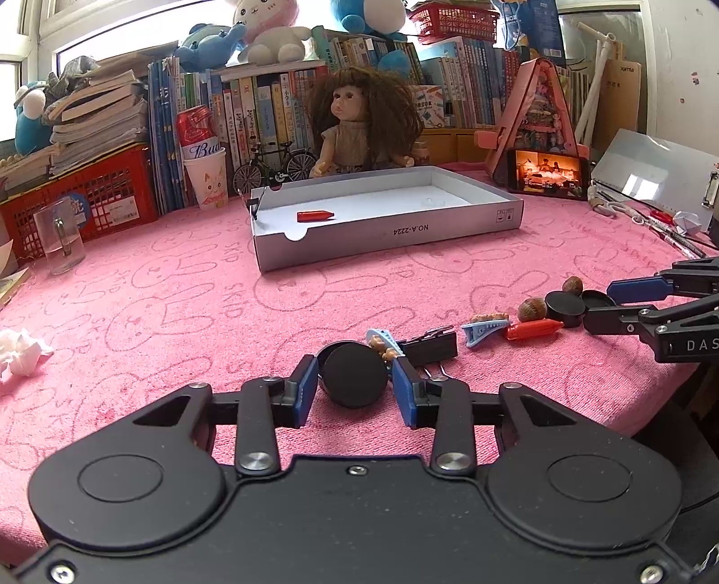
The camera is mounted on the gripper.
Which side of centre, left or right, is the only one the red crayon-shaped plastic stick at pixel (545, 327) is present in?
right
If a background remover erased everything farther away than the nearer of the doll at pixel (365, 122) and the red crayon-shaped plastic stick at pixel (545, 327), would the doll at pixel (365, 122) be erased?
yes
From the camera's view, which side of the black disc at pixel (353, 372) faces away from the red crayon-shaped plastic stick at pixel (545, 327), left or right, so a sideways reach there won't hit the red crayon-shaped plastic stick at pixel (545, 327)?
left
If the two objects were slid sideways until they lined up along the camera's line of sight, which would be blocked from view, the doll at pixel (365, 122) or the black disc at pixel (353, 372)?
the doll
